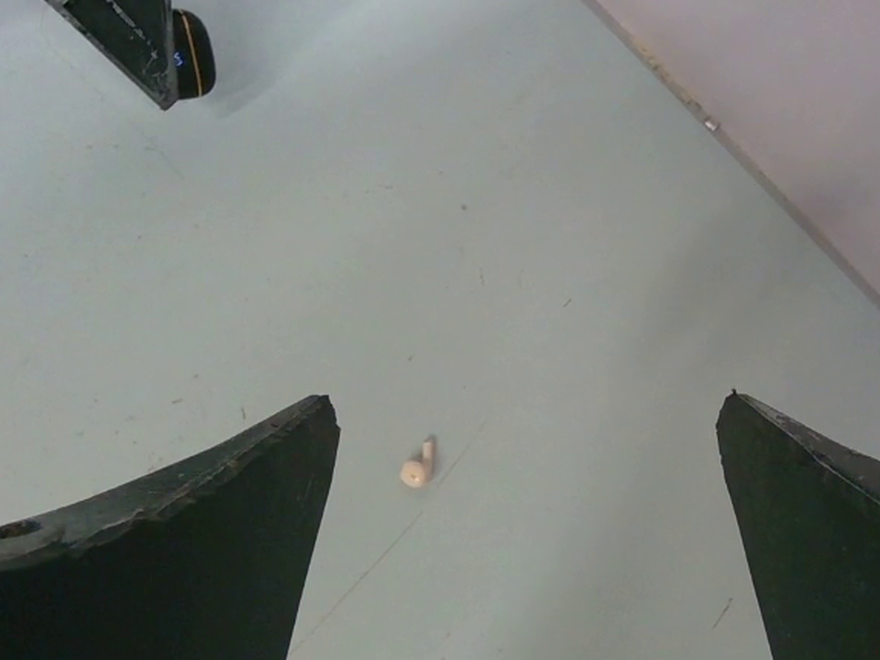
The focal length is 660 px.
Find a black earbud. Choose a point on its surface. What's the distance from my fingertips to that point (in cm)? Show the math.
Where the fingertips would meet: pixel (526, 409), depth ≈ 14.9 cm
Black earbud: pixel (192, 58), depth ≈ 41.4 cm
Forward = object depth - fingertip depth = 41.4 - 14.9 = 26.5 cm
Right of the fingertips ≈ -21.3 cm
Down from the fingertips ≈ -19.1 cm
Distance = √(forward² + right² + down²) = √(26.5² + (-21.3)² + (-19.1)²) = 39.0 cm
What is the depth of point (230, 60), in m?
0.477
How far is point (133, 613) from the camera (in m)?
0.074
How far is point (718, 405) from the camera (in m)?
0.500
